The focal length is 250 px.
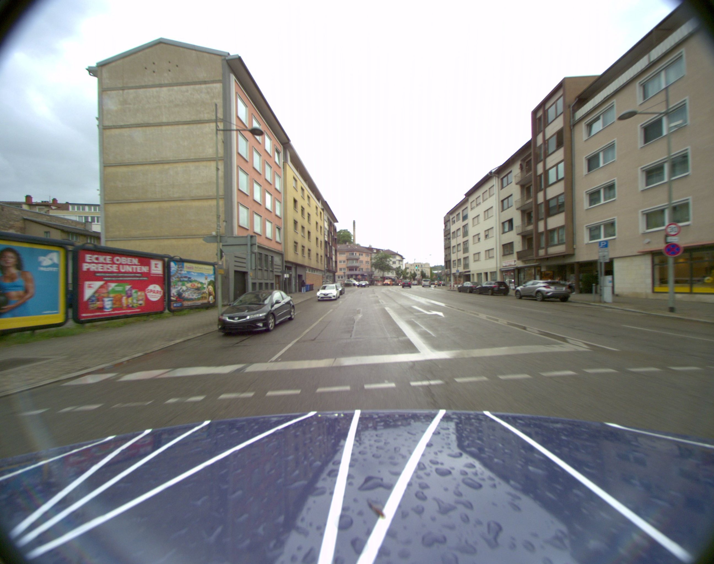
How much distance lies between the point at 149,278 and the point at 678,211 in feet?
95.2

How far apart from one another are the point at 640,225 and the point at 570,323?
47.3 feet

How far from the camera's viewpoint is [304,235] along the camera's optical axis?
1419 inches

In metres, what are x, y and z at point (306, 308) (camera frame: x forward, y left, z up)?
(17.55, 3.61, -1.63)

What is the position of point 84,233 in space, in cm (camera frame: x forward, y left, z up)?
(3589, 3926, 733)

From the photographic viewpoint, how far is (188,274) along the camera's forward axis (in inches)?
554

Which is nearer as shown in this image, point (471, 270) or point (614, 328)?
point (614, 328)

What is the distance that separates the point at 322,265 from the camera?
1833 inches

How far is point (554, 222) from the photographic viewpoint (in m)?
23.6

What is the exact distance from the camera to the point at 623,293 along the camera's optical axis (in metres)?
17.7

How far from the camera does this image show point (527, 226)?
94.0 ft

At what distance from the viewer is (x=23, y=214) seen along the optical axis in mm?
33410

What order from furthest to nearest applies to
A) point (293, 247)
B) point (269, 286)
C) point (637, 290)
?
point (293, 247)
point (269, 286)
point (637, 290)

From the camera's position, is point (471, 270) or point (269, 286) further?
point (471, 270)

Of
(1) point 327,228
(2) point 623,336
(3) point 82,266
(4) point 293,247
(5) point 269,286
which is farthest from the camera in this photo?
(1) point 327,228

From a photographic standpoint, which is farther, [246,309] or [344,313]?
[344,313]

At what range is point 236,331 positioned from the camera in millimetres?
8138

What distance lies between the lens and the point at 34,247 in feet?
25.3

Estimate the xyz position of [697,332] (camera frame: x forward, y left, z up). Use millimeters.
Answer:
(7418, -10040, -1415)

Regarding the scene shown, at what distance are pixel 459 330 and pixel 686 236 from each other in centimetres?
1699

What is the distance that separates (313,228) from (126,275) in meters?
31.4

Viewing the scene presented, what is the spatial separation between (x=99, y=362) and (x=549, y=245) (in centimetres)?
3128

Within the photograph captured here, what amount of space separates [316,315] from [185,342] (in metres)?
6.41
